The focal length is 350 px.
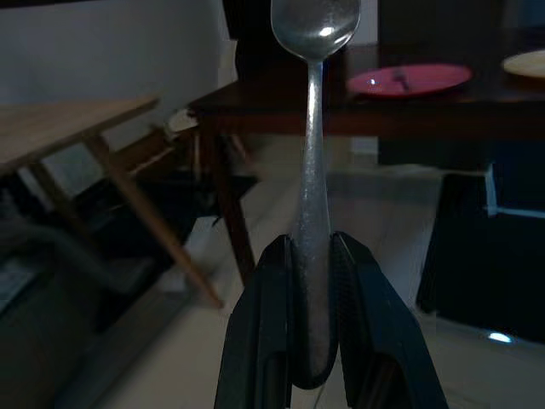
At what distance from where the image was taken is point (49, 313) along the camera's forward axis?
83.8 cm

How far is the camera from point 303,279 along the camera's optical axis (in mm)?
89

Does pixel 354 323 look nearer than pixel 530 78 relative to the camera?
Yes

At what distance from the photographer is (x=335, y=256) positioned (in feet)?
0.299

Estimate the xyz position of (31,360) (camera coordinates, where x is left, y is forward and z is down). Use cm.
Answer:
(56.2, 80.7, 37.5)

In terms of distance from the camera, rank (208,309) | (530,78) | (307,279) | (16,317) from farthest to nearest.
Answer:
(208,309) > (16,317) > (530,78) > (307,279)

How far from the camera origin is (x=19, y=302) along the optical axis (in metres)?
0.778

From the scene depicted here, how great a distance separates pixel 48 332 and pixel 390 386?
0.998 metres

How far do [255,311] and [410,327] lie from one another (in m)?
0.032

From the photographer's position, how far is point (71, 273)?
0.939 metres

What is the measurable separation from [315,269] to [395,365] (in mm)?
33

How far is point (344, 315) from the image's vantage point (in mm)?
77

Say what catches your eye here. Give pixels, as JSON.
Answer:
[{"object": "spoon", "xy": [311, 145]}]

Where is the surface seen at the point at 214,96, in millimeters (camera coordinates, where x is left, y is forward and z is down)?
(140, 831, -249)

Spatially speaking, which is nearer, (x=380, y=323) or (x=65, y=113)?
(x=380, y=323)

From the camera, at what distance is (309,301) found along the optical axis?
8.5 centimetres

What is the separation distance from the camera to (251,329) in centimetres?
6.9

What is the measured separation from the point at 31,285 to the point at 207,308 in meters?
0.500
